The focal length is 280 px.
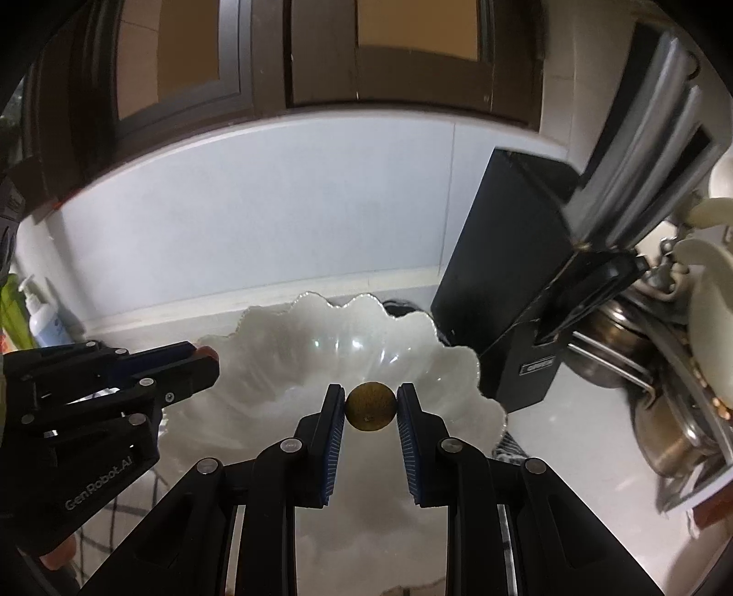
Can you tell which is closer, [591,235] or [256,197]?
[591,235]

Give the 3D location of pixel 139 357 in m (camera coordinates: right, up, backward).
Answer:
(-0.118, -0.021, -0.108)

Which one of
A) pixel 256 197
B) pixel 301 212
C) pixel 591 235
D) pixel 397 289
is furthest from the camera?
pixel 397 289

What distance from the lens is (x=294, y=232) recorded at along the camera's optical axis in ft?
0.962

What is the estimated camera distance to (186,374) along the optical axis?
114mm

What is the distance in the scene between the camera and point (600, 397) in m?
0.256

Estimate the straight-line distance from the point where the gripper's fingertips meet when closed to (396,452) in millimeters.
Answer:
128

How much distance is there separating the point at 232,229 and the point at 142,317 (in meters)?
0.198

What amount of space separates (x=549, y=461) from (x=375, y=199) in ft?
1.071

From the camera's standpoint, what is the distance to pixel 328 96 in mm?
251

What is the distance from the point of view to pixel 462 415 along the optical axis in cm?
21.6

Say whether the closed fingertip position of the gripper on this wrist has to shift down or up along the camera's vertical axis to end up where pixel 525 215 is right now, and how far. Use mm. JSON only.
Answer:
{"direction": "up", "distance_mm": 100}

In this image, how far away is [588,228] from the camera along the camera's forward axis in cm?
11.4

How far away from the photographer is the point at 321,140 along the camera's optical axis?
23.4cm

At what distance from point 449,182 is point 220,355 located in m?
0.307

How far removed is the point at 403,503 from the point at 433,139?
34.4cm

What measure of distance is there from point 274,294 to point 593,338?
377 millimetres

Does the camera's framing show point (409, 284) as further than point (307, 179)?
Yes

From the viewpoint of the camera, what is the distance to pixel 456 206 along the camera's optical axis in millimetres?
309

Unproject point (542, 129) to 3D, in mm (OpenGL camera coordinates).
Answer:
(261, 281, -300)

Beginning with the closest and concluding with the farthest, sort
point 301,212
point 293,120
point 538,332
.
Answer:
point 538,332, point 293,120, point 301,212

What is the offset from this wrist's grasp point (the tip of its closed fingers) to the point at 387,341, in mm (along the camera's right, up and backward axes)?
(16, 11, -151)

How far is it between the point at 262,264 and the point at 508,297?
26.1cm

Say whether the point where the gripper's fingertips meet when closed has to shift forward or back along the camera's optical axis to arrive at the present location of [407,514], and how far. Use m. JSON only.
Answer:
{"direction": "forward", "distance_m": 0.048}

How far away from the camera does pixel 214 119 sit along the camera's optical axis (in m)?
0.278

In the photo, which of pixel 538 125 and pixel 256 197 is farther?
pixel 538 125

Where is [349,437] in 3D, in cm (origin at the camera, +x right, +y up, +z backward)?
(-1.9, -10.9, -23.8)
